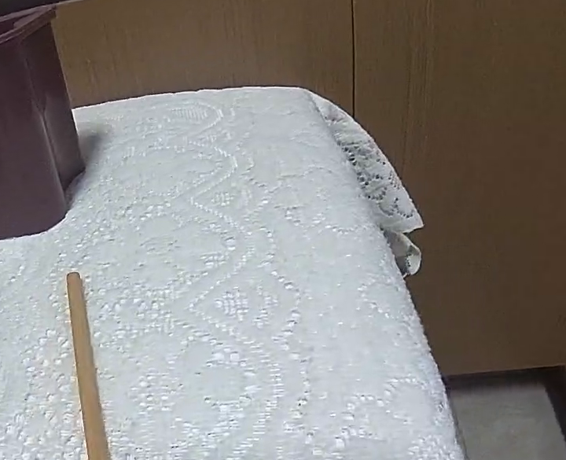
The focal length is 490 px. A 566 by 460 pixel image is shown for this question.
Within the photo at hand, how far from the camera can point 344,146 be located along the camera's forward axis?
40.4 centimetres

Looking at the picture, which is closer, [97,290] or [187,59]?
[97,290]

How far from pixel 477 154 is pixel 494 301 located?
0.702 ft

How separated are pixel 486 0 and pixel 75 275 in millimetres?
392

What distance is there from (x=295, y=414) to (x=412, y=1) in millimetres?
348

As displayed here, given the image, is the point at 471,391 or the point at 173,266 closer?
the point at 173,266

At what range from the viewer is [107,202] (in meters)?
0.246

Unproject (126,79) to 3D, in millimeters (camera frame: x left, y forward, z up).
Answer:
(119, 374, 129)

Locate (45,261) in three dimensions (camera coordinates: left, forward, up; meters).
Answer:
(0.110, 0.207, -0.012)

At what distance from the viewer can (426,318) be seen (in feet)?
1.913

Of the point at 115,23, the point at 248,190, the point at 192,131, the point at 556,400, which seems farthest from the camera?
the point at 556,400

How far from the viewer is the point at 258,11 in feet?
1.171

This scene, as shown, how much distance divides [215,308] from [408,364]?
7.6cm

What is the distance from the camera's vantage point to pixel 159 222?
0.229 m

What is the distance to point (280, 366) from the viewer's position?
161 millimetres

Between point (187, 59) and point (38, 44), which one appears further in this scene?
point (187, 59)

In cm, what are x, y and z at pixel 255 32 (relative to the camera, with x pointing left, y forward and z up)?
(1.3, 36.7, 15.9)

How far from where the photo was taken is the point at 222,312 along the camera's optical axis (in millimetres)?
181

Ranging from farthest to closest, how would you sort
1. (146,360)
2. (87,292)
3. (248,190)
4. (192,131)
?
(192,131) → (248,190) → (87,292) → (146,360)

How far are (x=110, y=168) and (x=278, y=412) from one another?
191mm

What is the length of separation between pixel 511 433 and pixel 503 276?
32.7 cm

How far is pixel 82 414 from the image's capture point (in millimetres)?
141

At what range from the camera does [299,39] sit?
1.230 ft
